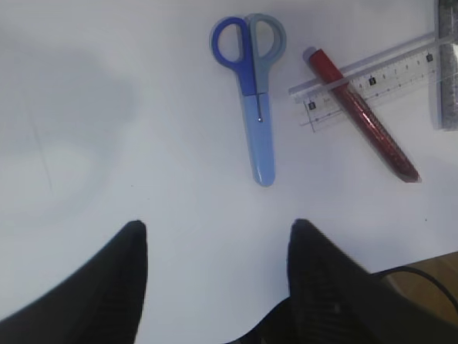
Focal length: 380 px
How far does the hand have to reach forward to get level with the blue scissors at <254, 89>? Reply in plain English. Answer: The blue scissors at <254, 89> lie ahead of the gripper tips, along the gripper axis, by 0.164 m.
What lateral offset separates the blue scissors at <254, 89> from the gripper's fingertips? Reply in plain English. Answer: The off-center distance of the blue scissors at <254, 89> from the gripper centerline is 0.027 m to the right.
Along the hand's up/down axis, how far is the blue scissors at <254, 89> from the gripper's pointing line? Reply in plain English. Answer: According to the wrist camera, the blue scissors at <254, 89> sit relative to the claw's center line at 0.014 m up.
